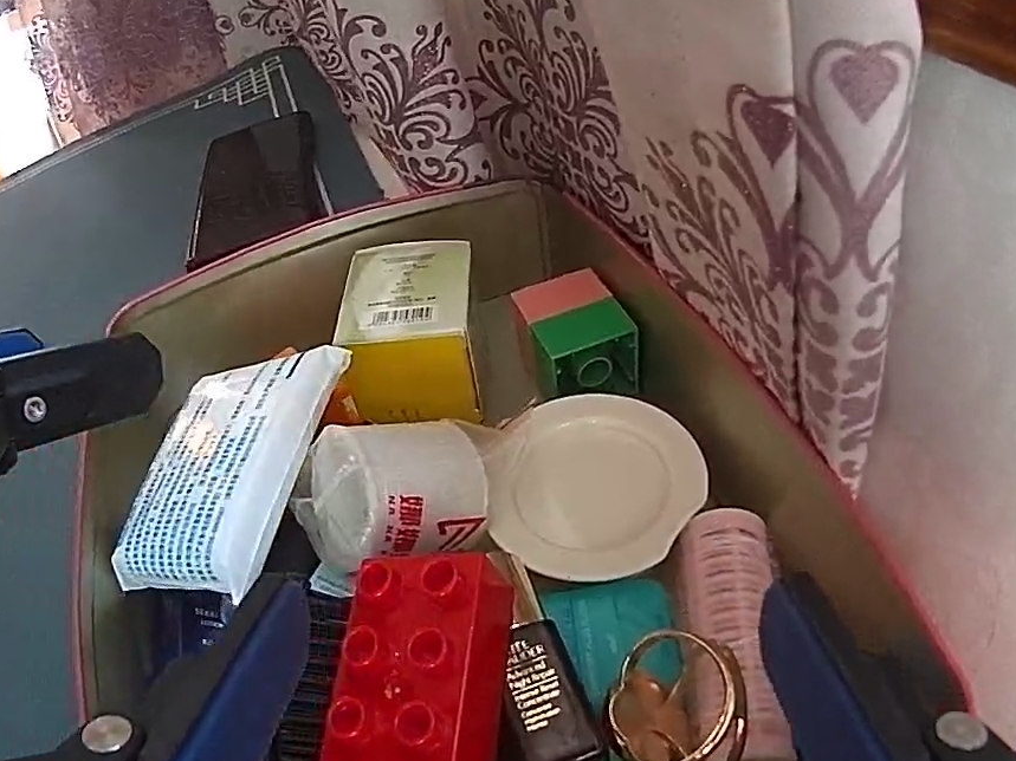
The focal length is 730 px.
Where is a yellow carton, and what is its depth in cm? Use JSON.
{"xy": [405, 298], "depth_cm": 24.0}
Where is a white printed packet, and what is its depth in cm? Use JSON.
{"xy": [201, 527], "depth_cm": 16.7}
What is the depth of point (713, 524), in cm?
19.2
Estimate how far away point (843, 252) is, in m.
0.12
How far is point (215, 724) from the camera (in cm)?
7.4
